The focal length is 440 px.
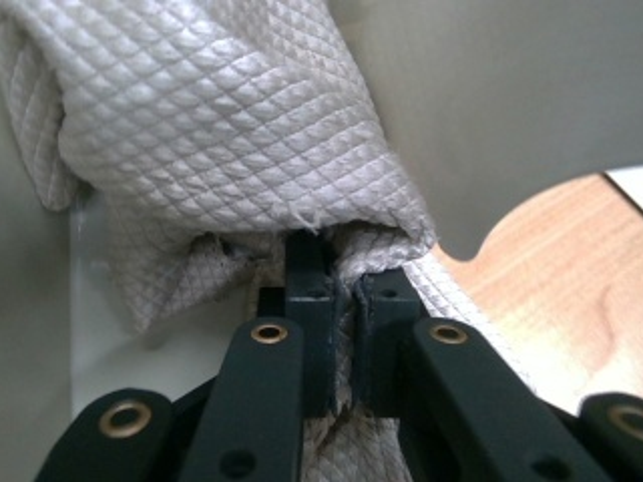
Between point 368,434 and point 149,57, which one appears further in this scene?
point 368,434

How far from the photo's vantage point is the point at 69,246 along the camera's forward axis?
10.4 cm

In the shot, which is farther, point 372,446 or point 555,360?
point 555,360

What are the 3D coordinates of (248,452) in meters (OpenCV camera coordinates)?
(-0.008, 0.024, 0.049)

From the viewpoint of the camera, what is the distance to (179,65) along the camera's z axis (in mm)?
66

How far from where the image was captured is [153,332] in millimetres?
96

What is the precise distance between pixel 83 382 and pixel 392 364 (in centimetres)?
6.6

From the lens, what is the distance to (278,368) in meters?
0.063

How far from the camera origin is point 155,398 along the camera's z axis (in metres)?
0.060

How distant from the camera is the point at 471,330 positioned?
2.95 inches

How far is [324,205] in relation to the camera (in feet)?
0.263

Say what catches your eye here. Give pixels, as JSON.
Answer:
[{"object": "bunched white quilted cloth", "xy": [216, 121]}]

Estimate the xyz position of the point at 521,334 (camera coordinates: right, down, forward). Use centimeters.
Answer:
(5.4, 2.5, 12.2)

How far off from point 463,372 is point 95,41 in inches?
2.95

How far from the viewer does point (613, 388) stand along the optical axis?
12.0 centimetres

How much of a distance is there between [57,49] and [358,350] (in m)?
0.073

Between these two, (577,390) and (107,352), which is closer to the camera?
(107,352)

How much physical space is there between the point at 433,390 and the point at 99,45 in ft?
0.240
